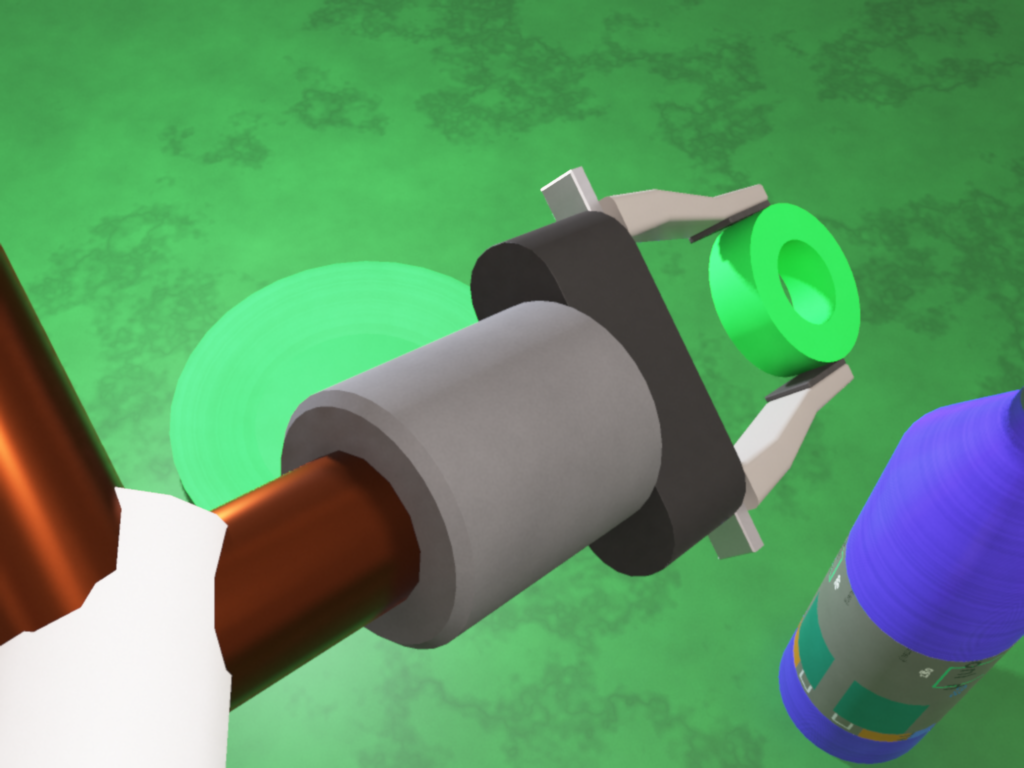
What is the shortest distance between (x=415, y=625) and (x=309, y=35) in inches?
32.13

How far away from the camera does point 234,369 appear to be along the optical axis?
0.771 metres

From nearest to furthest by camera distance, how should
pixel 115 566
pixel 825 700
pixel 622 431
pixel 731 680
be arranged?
pixel 115 566 < pixel 622 431 < pixel 825 700 < pixel 731 680

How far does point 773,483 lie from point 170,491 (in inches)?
18.98

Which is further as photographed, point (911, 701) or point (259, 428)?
point (259, 428)

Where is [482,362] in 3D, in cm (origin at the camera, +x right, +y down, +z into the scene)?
(-0.7, -0.5, 27.9)

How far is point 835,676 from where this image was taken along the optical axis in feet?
1.897

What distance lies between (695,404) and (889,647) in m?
0.251

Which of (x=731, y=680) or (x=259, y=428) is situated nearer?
(x=731, y=680)

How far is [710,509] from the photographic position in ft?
1.077

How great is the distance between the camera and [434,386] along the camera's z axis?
0.267 metres

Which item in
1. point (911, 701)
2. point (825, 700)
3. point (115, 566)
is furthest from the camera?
point (825, 700)

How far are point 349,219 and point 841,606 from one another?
0.486 meters

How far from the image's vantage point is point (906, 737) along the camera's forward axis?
60.1 centimetres

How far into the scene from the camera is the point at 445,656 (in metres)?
0.670

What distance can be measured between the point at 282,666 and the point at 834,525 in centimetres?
54.7

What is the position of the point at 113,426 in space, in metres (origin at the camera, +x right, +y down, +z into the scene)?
(-0.265, 0.028, 0.759)

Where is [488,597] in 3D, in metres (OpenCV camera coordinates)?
(-0.005, 0.050, 0.264)

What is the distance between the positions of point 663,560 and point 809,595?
406mm

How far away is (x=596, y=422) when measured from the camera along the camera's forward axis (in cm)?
28.5

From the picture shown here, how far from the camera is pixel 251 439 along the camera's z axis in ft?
2.455

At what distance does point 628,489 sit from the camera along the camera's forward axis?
11.71 inches
